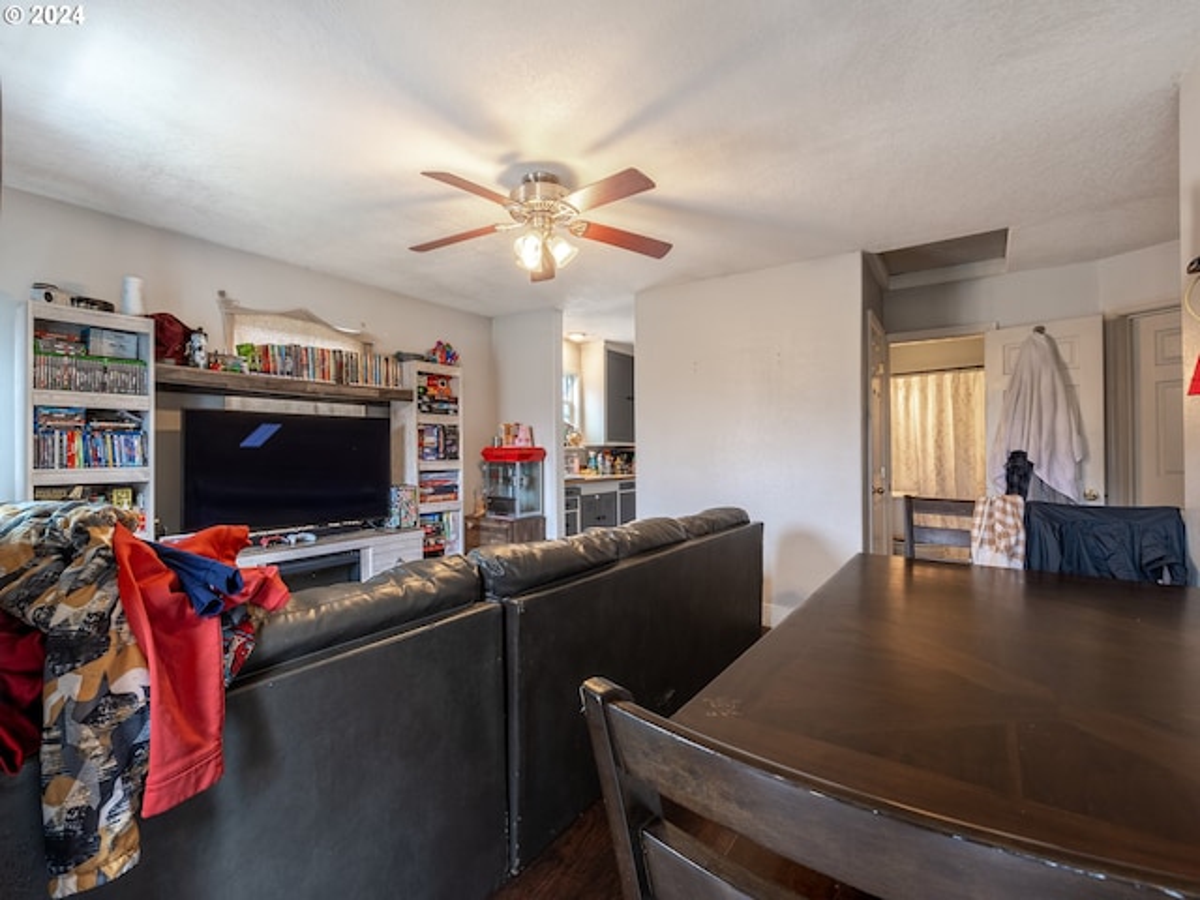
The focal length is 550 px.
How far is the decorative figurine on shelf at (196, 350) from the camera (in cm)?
315.2
